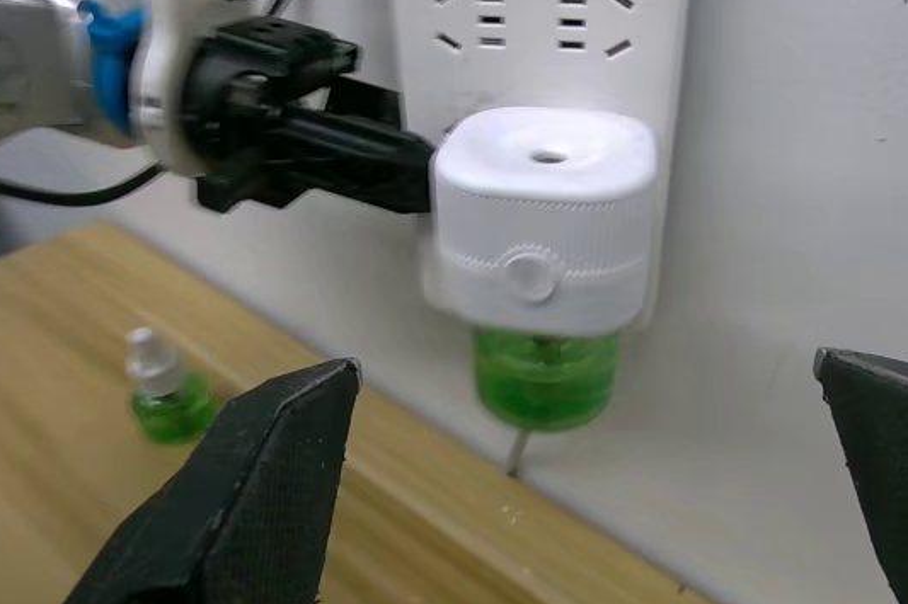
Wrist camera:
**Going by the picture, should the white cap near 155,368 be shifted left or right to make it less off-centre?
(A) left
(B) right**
B

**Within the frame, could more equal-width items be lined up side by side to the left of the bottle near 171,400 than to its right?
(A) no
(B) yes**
A

